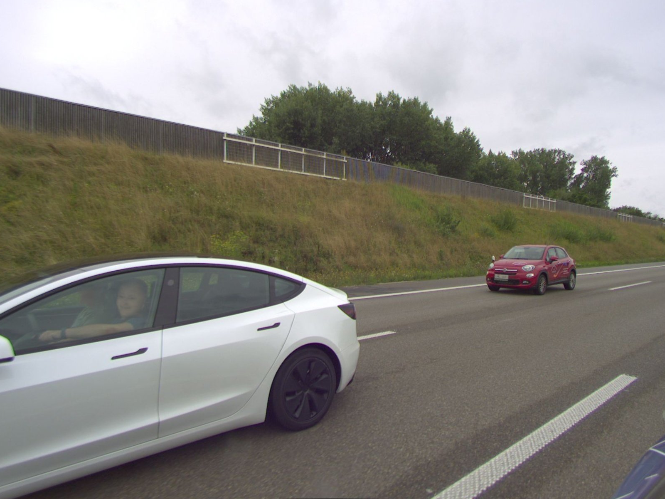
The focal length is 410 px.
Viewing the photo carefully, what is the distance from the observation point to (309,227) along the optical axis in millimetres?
23059

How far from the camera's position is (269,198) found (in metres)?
24.0

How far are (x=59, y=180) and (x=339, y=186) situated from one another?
17.2m

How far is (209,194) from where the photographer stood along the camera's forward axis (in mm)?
21636

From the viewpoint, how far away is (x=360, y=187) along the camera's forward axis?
31.4 m

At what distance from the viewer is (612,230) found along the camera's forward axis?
5638 centimetres

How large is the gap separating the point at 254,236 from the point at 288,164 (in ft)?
33.3

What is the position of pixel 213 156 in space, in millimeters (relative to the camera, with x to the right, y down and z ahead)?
(-7459, -5613, 25796)

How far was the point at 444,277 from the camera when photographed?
20.7 m

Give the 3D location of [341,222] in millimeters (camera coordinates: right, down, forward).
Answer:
(575, -1626, 25448)

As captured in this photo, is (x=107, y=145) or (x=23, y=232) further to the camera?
(x=107, y=145)

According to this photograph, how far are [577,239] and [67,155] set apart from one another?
5030 centimetres

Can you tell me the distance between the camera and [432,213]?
3426cm

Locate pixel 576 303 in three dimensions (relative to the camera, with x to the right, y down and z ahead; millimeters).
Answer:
(6468, 1370, 10960)

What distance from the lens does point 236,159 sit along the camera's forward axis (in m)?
26.9

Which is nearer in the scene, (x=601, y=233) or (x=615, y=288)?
(x=615, y=288)

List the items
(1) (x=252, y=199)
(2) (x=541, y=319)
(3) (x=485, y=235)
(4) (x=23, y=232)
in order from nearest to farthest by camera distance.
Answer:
(2) (x=541, y=319), (4) (x=23, y=232), (1) (x=252, y=199), (3) (x=485, y=235)

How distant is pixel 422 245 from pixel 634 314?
60.2 ft

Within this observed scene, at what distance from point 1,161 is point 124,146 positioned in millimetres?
5840

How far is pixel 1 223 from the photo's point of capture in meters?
14.0

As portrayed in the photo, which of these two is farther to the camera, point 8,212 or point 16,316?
point 8,212

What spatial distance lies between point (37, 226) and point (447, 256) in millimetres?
22041

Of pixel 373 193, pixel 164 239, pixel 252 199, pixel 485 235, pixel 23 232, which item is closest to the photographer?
pixel 23 232
